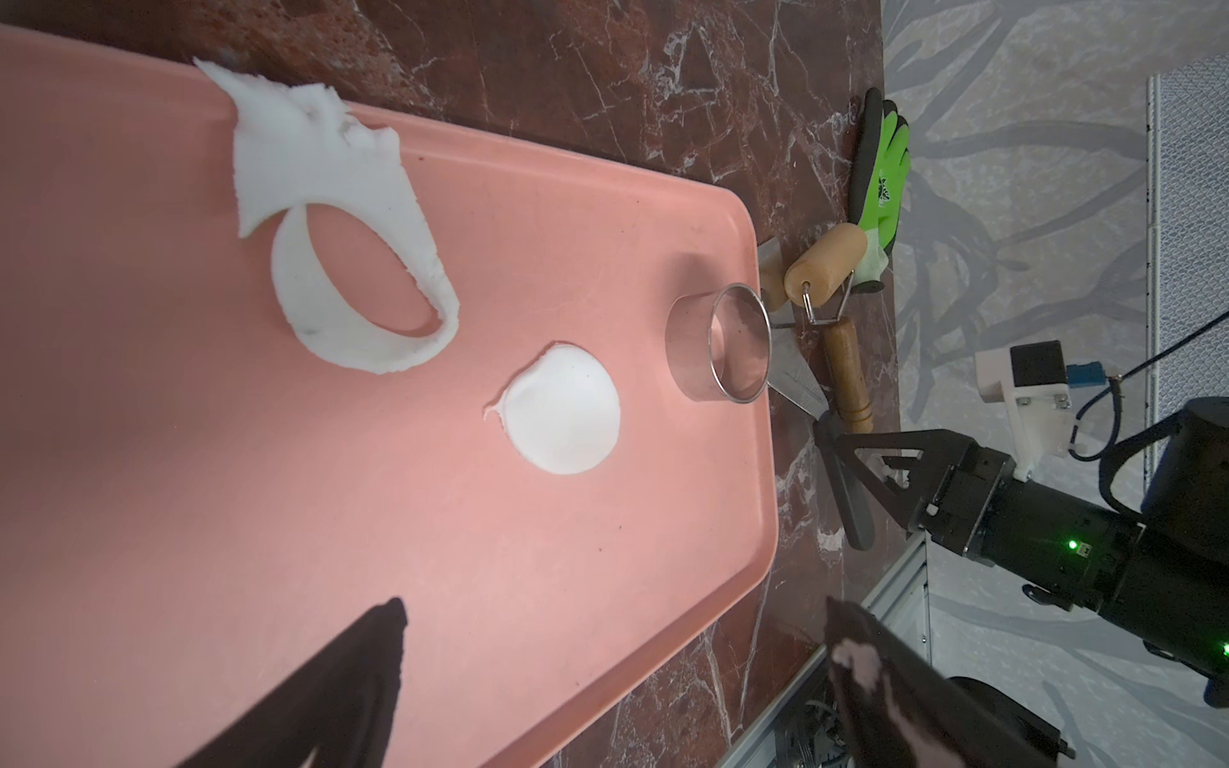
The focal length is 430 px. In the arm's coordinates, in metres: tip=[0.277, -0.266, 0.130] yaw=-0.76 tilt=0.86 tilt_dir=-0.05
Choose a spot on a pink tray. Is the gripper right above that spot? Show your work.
Pink tray: at (237, 489)
Going straight down, the gripper lands at: (433, 522)
Gap right in the picture ≈ -0.063 m
Gap up in the picture ≈ 0.020 m
Picture right, in the arm's axes = (cos(yaw), sin(yaw)) = (cos(-0.76), sin(-0.76)) = (0.725, -0.689)
Picture up, in the arm's axes = (-sin(yaw), cos(yaw)) = (0.689, 0.725)
Move = gap right × picture right + gap up × picture up = -0.063 × (0.725, -0.689) + 0.020 × (0.689, 0.725) = (-0.032, 0.058) m
Goal = tip + move = (0.277, -0.266) + (-0.032, 0.058) = (0.245, -0.208) m
Length of the move = √((-0.032)² + 0.058²) = 0.066 m
Lined up (within 0.02 m)? 0.066 ≥ 0.02, so no
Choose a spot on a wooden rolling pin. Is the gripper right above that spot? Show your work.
Wooden rolling pin: at (838, 334)
Going straight down, the gripper lands at: (433, 522)
Gap right in the picture ≈ 0.354 m
Gap up in the picture ≈ 0.106 m
Picture right, in the arm's axes = (cos(yaw), sin(yaw)) = (cos(-0.76), sin(-0.76)) = (0.725, -0.689)
Picture up, in the arm's axes = (-sin(yaw), cos(yaw)) = (0.689, 0.725)
Move = gap right × picture right + gap up × picture up = 0.354 × (0.725, -0.689) + 0.106 × (0.689, 0.725) = (0.330, -0.167) m
Goal = tip + move = (0.277, -0.266) + (0.330, -0.167) = (0.607, -0.433) m
Length of the move = √(0.330² + (-0.167)²) = 0.370 m
Lined up (within 0.02 m)? 0.370 ≥ 0.02, so no
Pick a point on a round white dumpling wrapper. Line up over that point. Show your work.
Round white dumpling wrapper: at (557, 409)
Going straight down, the gripper lands at: (433, 522)
Gap right in the picture ≈ 0.058 m
Gap up in the picture ≈ 0.044 m
Picture right, in the arm's axes = (cos(yaw), sin(yaw)) = (cos(-0.76), sin(-0.76)) = (0.725, -0.689)
Picture up, in the arm's axes = (-sin(yaw), cos(yaw)) = (0.689, 0.725)
Move = gap right × picture right + gap up × picture up = 0.058 × (0.725, -0.689) + 0.044 × (0.689, 0.725) = (0.072, -0.008) m
Goal = tip + move = (0.277, -0.266) + (0.072, -0.008) = (0.349, -0.274) m
Length of the move = √(0.072² + (-0.008)²) = 0.072 m
Lined up before moving (within 0.02 m)? 0.072 ≥ 0.02, so no
